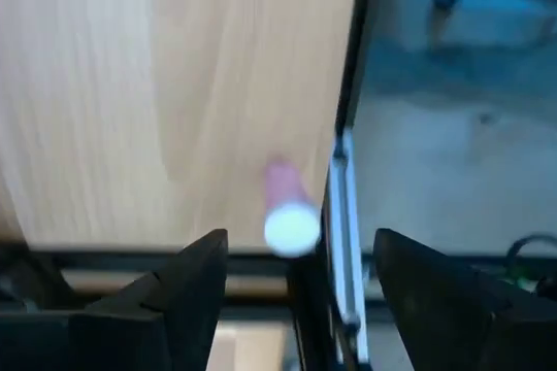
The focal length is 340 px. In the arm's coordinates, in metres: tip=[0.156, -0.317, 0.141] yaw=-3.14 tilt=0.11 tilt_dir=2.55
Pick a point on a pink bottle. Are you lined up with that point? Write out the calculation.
Pink bottle: at (288, 209)
Going straight down, the gripper lands at: (270, 152)
Error right in the picture ≈ 0.003 m
Error up in the picture ≈ -0.008 m
Picture right, in the arm's axes = (cos(yaw), sin(yaw)) = (cos(-3.14), sin(-3.14)) = (-1.000, -0.002)
Picture up, in the arm's axes = (-sin(yaw), cos(yaw)) = (0.002, -1.000)
Move = error right × picture right + error up × picture up = 0.003 × (-1.000, -0.002) + (-0.008) × (0.002, -1.000) = (-0.003, 0.008) m
Goal = tip + move = (0.156, -0.317) + (-0.003, 0.008) = (0.153, -0.309) m
Distance to move = √((-0.003)² + 0.008²) = 0.009 m
Lined up (within 0.02 m)? 0.009 < 0.02, so yes
